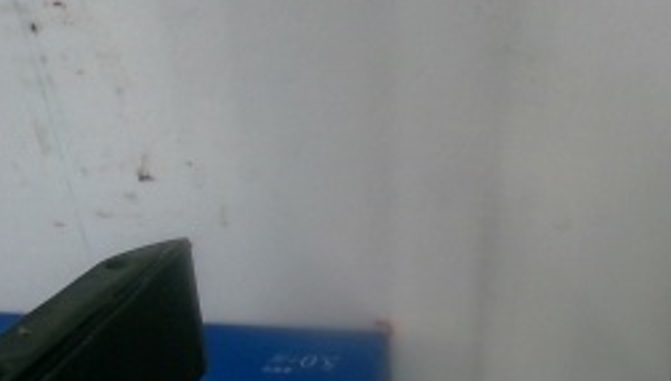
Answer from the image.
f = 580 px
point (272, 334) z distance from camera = 29cm
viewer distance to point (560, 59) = 23cm
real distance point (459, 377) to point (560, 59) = 16cm
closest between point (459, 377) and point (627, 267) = Point (627, 267)
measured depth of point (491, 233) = 26cm
